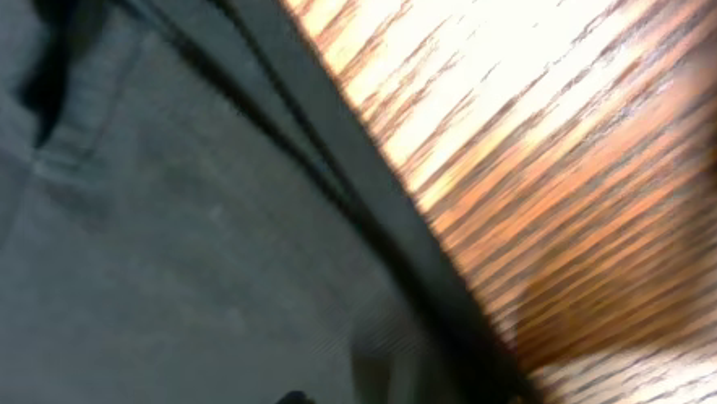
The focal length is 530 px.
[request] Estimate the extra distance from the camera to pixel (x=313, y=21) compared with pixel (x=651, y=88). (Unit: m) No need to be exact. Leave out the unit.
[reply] 0.02
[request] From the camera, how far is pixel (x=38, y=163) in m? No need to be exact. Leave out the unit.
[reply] 0.14
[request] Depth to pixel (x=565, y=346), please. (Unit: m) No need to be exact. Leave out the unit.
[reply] 0.10
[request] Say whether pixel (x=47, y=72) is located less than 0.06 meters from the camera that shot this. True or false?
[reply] false
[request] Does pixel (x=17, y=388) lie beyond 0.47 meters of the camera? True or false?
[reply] false
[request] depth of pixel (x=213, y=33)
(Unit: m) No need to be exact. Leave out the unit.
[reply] 0.10
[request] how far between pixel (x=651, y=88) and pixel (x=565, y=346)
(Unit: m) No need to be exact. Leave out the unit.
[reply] 0.05
